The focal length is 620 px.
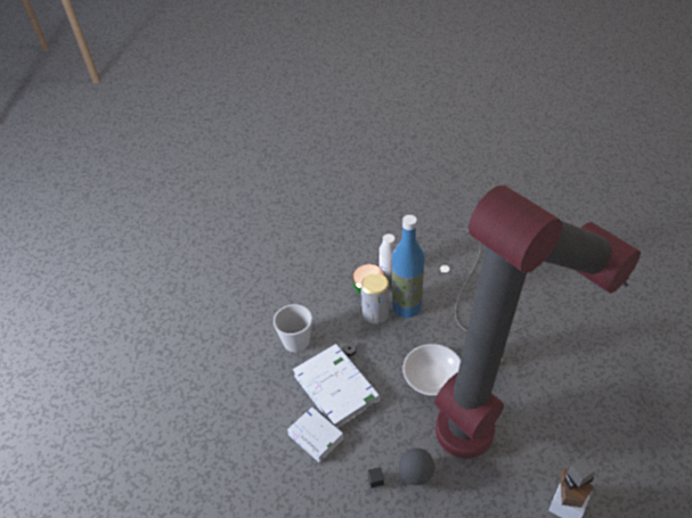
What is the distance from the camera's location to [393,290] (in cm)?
151.2

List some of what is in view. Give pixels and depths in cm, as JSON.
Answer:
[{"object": "book", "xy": [335, 386], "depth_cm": 139.9}, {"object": "cup", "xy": [293, 323], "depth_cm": 152.4}, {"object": "bottle", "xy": [387, 255], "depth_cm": 158.2}, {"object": "box", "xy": [315, 434], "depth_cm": 132.2}]

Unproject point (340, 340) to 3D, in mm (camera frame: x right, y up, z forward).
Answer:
(-13, -200, 1517)

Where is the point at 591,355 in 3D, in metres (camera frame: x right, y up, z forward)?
(0.583, -0.231, 1.445)

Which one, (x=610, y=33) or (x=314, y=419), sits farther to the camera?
(x=610, y=33)

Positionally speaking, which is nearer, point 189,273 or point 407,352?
point 407,352

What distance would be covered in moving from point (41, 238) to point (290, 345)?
848 mm

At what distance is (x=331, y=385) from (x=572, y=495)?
1.807 ft

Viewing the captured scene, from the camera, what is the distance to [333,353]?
1461mm

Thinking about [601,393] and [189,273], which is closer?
[601,393]

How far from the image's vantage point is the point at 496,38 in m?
2.538

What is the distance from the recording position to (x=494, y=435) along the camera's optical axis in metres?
1.296

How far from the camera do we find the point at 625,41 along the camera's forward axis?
248.0cm

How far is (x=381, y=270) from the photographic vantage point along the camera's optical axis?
63.89 inches

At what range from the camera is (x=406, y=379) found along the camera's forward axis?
139.1 cm

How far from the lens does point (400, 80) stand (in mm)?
2337

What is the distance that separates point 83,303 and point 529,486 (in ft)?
3.841

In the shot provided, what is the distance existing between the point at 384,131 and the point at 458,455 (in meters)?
1.189
